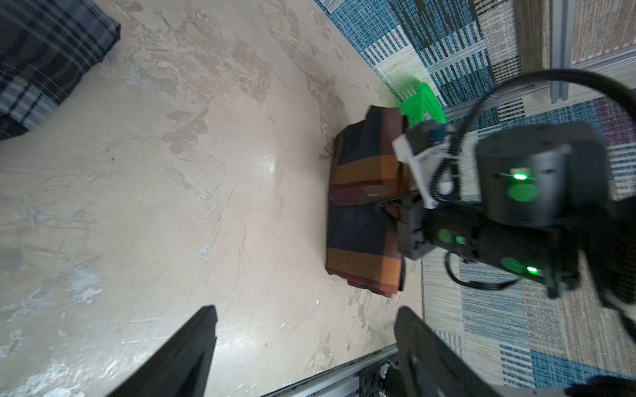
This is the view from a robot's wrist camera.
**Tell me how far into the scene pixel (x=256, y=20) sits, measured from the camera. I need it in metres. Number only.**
0.381

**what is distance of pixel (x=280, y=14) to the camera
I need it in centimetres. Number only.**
42.0

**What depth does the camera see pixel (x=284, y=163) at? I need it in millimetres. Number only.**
388

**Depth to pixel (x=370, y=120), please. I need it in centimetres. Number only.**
39.3

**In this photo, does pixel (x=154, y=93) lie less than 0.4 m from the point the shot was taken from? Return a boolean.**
true

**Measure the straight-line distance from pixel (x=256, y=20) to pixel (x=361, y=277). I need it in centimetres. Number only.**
44.3

